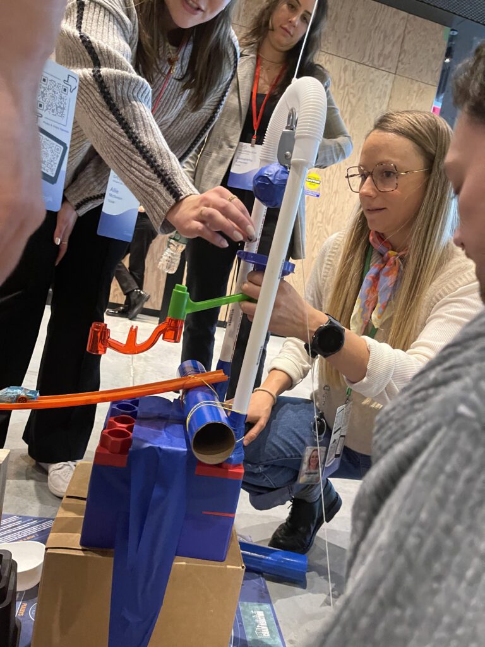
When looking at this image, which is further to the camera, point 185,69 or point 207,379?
point 185,69

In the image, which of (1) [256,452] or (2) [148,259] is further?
(2) [148,259]

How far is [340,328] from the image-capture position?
3.41 feet

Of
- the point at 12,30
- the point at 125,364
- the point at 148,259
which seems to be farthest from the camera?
the point at 148,259

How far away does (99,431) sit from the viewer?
6.20 feet

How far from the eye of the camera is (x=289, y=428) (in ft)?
4.42

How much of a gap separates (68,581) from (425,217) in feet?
3.40

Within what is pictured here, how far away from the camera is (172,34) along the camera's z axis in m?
1.14

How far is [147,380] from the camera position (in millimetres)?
2520

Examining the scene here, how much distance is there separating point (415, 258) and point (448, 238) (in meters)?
0.09

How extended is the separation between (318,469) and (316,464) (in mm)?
20

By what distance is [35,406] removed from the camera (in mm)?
767

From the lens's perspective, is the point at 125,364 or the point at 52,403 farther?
the point at 125,364

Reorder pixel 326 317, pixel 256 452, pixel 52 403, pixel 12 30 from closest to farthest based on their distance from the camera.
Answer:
pixel 12 30, pixel 52 403, pixel 326 317, pixel 256 452

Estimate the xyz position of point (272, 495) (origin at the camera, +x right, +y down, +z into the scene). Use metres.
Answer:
(0.08, 0.44, 1.36)

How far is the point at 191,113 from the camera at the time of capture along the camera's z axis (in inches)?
48.2

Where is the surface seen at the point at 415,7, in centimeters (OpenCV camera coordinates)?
(137, -250, 419)

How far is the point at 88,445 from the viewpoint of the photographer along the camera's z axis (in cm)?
178

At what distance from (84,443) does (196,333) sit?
0.52 m

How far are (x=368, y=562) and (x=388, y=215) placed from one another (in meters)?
1.14

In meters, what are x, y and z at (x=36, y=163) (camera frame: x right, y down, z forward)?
(-0.12, -0.10, 0.32)

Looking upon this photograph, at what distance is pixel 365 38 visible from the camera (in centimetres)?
431

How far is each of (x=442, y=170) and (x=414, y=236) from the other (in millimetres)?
161
